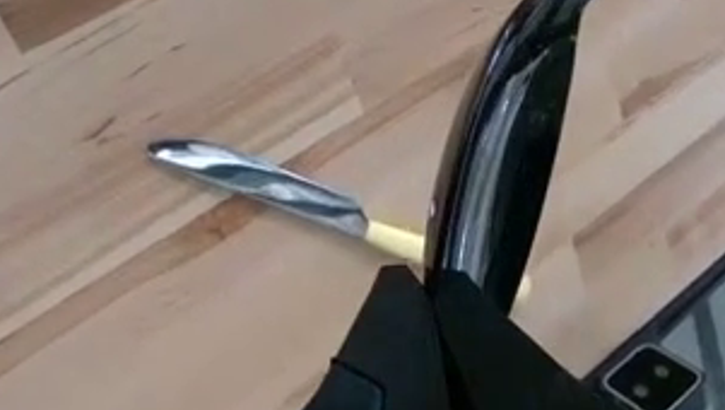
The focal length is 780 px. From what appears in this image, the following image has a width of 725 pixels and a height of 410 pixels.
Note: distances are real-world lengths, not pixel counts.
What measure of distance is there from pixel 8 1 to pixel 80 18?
24mm

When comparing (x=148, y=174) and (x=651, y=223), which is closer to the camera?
(x=148, y=174)

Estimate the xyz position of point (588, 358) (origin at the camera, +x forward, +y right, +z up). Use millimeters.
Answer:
(475, 138, -93)

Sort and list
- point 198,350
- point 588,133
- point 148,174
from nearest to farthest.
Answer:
point 148,174 → point 198,350 → point 588,133

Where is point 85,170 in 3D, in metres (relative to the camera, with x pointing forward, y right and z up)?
(0.292, -0.103, 0.013)

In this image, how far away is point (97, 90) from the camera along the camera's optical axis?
28.6 centimetres

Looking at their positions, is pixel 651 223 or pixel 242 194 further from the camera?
pixel 651 223

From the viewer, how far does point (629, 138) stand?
441mm

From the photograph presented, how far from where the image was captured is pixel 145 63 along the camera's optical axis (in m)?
0.292

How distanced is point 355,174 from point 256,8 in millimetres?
87

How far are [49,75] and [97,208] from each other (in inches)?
2.08

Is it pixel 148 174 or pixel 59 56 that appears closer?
pixel 59 56

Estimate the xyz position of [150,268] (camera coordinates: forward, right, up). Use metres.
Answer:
(0.316, -0.085, -0.025)

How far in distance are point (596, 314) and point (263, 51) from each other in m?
0.268

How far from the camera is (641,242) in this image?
1.545 ft

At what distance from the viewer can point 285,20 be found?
1.036 feet

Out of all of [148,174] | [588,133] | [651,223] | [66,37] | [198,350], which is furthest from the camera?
[651,223]

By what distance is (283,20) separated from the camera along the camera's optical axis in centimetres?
31.5

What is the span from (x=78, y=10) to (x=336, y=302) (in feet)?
0.560

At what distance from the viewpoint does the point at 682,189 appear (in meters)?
0.478

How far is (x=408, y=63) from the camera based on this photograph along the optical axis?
35.2cm

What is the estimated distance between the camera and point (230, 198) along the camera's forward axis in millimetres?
325

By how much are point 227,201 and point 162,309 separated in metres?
0.052
